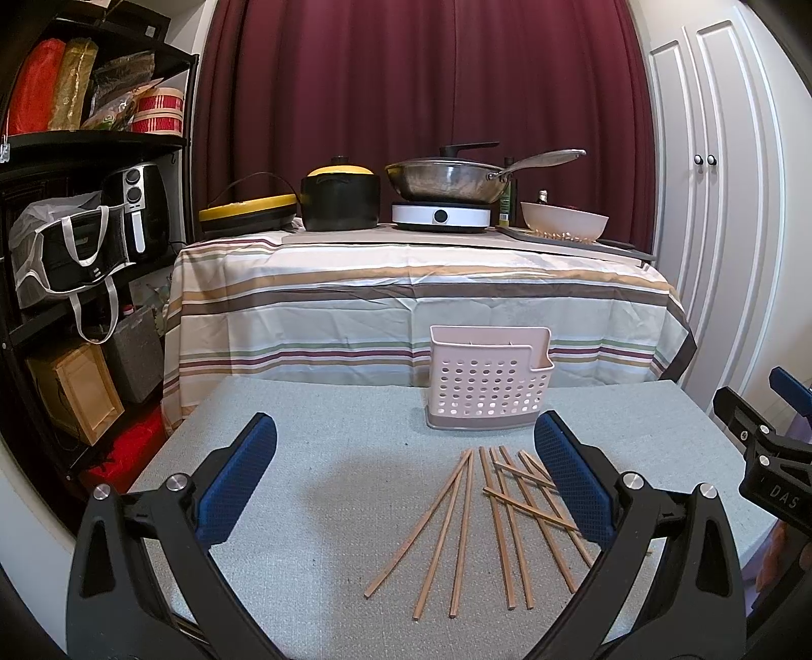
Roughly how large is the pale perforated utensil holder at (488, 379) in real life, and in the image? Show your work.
Physical size ≈ 15.6 cm
Edge pixels: (489, 429), (491, 327)
Apparent size = √((491 − 489)² + (429 − 327)²) = 102 px
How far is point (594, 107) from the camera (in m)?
0.803
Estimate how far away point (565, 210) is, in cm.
59.0
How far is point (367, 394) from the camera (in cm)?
53.2
